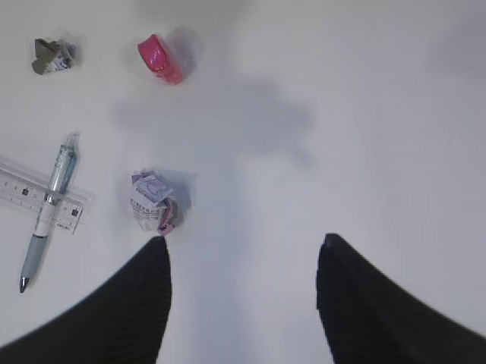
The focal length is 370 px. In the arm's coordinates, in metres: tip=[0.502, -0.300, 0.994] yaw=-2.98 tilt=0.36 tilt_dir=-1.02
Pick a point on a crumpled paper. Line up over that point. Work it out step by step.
Crumpled paper: at (153, 203)
Spot straight below the gripper: (269, 174)
Offset right in the picture ≈ -0.091 m
Offset up in the picture ≈ -0.021 m
Picture right, in the arm's axes = (cos(yaw), sin(yaw)) = (cos(-2.98), sin(-2.98)) = (-0.987, -0.161)
Picture up, in the arm's axes = (-sin(yaw), cos(yaw)) = (0.161, -0.987)
Move = offset right × picture right + offset up × picture up = -0.091 × (-0.987, -0.161) + (-0.021) × (0.161, -0.987) = (0.086, 0.035) m
Target = tip + move = (0.502, -0.300) + (0.086, 0.035) = (0.588, -0.265) m
Distance to move = √(0.086² + 0.035²) = 0.093 m
Lined up before moving (within 0.02 m)? 0.093 ≥ 0.02, so no
